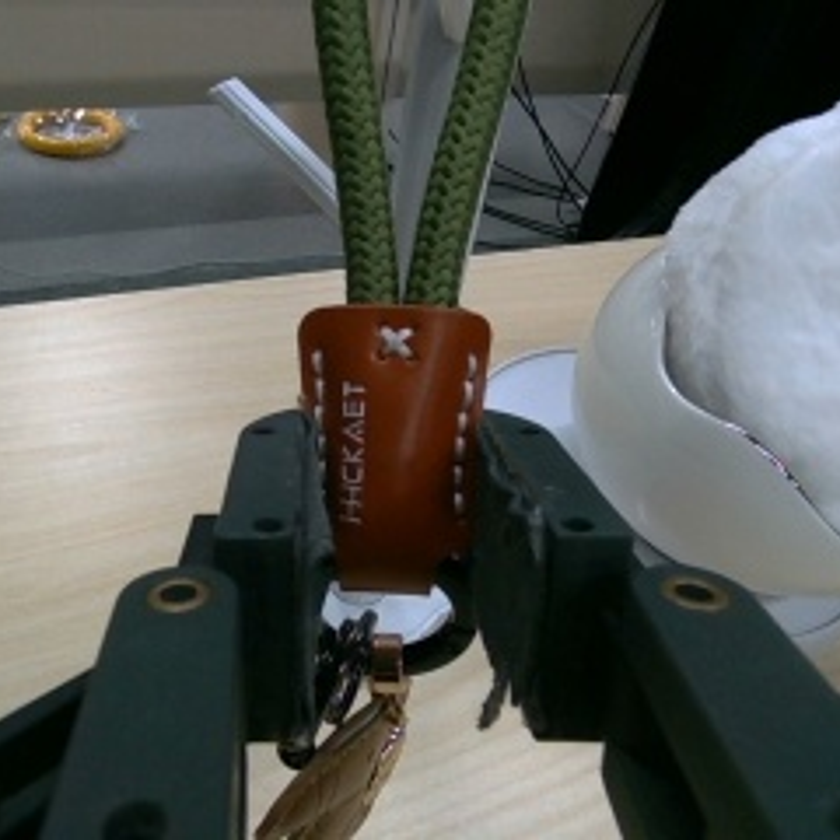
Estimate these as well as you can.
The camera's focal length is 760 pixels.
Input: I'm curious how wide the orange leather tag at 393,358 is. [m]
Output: 0.020 meters
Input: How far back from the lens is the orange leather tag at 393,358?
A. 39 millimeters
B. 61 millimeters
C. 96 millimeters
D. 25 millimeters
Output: C
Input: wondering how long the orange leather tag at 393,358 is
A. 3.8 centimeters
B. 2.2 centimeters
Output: A
